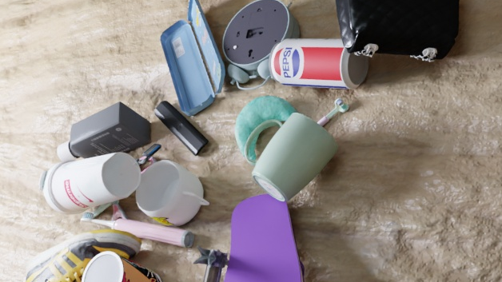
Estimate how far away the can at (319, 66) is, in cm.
107.1
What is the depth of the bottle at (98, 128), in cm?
129.8
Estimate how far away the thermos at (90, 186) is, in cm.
121.0
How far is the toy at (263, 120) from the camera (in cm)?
111.8
